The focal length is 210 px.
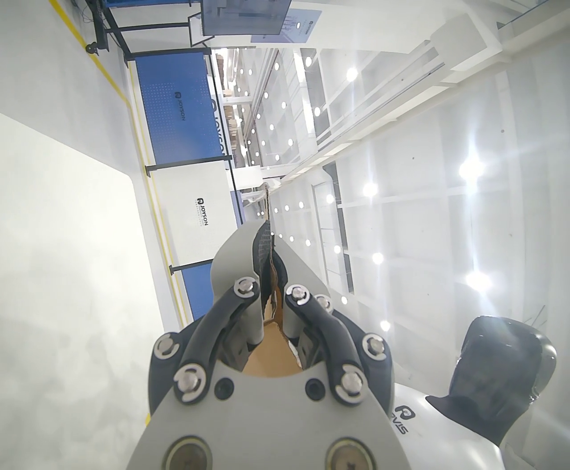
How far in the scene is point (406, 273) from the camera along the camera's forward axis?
14.556ft

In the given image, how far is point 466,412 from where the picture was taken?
397mm

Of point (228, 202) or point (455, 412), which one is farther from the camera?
point (228, 202)

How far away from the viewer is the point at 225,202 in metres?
3.079

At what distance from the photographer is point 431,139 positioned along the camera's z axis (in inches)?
145.44

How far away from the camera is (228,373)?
62 millimetres

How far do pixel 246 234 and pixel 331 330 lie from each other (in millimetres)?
66

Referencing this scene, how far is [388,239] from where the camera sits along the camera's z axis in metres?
4.700

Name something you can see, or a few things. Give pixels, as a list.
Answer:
- cardboard (271, 351)

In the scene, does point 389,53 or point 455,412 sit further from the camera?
point 389,53

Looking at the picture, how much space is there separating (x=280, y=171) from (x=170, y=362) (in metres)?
6.665

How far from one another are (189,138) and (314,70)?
375.2 cm

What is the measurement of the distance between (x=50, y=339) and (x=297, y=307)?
361 millimetres

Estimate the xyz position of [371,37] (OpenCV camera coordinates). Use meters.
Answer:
(1.458, -2.966, 2.928)

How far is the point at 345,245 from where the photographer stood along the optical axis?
5.939 m

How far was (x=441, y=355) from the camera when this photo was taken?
393.8 centimetres

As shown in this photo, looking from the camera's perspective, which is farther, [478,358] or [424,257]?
[424,257]

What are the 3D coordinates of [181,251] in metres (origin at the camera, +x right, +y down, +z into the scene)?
(-1.295, 0.181, 3.030)
